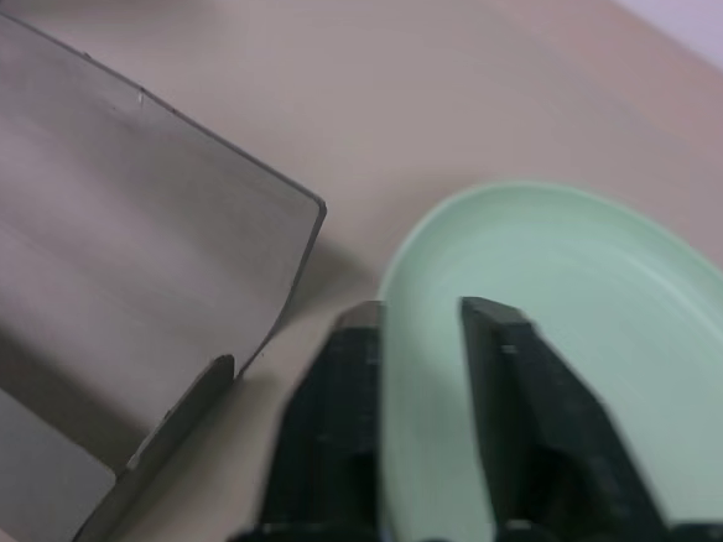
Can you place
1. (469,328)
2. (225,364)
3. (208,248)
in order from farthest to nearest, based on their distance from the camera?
1. (208,248)
2. (225,364)
3. (469,328)

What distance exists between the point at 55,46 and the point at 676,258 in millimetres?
252

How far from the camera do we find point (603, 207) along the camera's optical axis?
21.4cm

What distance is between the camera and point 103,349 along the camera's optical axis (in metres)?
0.143

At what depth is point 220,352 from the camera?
15.4cm

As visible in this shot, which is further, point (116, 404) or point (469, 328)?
point (116, 404)

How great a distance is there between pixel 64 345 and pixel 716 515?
8.96 inches

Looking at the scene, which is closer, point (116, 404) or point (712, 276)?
point (116, 404)

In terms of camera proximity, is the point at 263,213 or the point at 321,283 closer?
the point at 263,213

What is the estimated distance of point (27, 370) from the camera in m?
0.135

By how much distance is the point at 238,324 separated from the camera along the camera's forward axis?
159 mm

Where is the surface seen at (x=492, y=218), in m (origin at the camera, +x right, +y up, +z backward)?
(0.054, 0.022, -0.203)

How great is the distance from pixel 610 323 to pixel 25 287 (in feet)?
0.715

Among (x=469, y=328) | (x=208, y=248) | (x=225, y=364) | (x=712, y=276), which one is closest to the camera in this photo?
(x=469, y=328)

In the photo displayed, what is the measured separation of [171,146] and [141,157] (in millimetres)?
13

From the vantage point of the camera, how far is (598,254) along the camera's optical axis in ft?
0.706

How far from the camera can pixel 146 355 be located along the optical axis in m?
0.146

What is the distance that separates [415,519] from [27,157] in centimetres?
16.9

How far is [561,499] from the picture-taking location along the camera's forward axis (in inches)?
2.59

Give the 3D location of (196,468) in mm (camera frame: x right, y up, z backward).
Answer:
(-45, -54, -134)

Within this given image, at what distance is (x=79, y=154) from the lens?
0.160 meters

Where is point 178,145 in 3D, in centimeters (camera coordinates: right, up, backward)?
(-5.4, 3.7, -14.5)

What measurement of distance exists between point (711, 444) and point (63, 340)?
23.6cm
